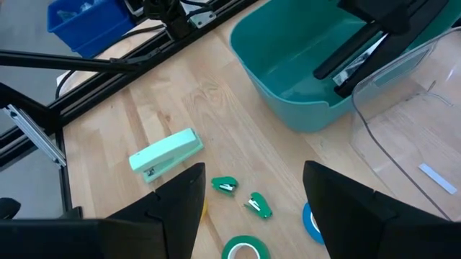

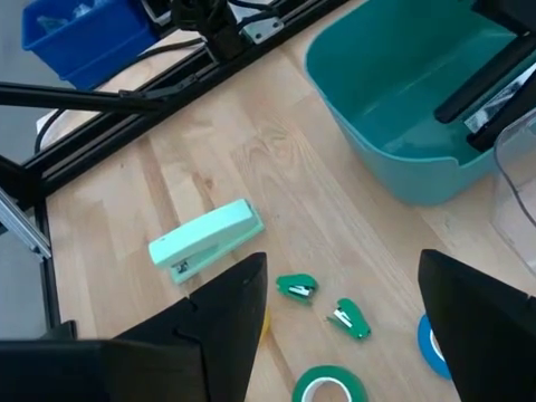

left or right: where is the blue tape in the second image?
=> Right.
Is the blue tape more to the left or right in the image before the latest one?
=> Right.
